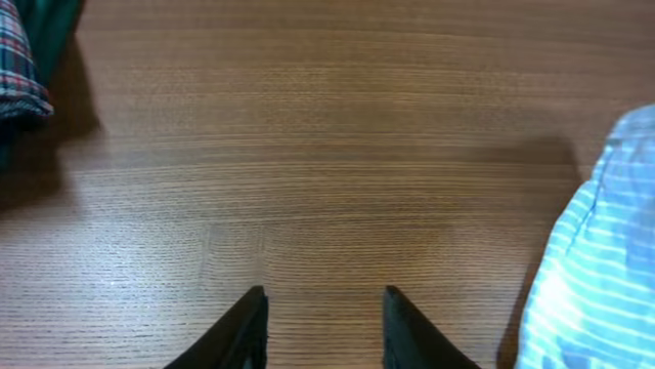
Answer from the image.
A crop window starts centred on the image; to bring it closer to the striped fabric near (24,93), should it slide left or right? left
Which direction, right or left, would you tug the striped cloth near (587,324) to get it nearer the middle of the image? left
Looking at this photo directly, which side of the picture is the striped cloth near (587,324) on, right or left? right
